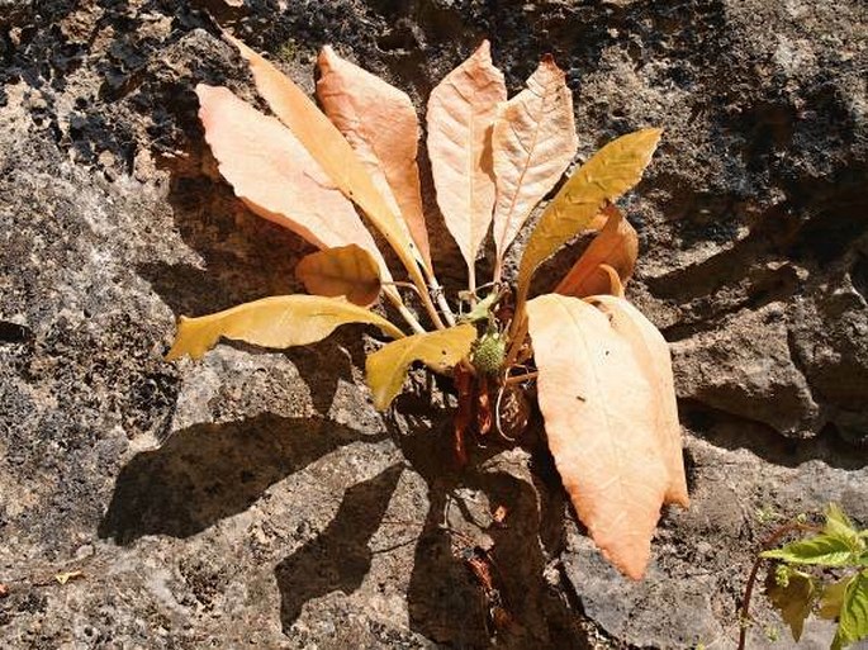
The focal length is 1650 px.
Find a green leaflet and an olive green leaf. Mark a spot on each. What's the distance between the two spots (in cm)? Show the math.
Green leaflet: pixel (815, 551), depth ≈ 78.4 cm
Olive green leaf: pixel (586, 198), depth ≈ 84.0 cm
Gap across the image ≈ 20.2 cm
Depth gap = 84.0 - 78.4 = 5.6 cm
Straight-line distance = sqrt(gap across the image^2 + depth gap^2) = sqrt(20.2^2 + 5.6^2) = 21.0 cm
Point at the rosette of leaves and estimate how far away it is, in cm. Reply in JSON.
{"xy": [475, 208], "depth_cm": 92.6}
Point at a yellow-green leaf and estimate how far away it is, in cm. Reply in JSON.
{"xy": [331, 152], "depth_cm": 85.7}
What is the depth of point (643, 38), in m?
0.98
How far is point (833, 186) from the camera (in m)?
0.96
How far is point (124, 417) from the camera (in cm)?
82.4
